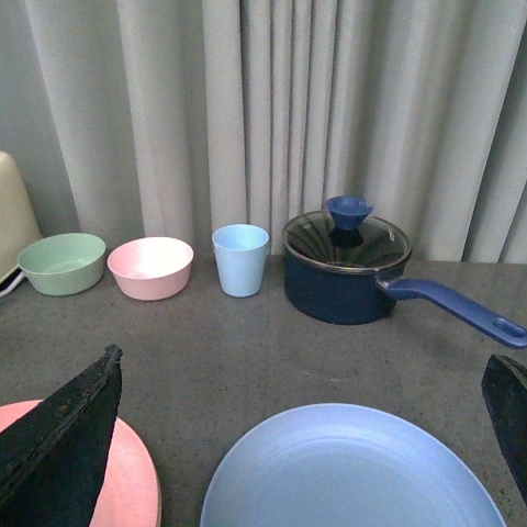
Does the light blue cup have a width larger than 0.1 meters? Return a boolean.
False
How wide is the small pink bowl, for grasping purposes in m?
0.110 meters.
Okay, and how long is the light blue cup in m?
0.105 meters.
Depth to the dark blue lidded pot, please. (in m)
0.505 meters.
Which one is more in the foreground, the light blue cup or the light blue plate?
The light blue plate.
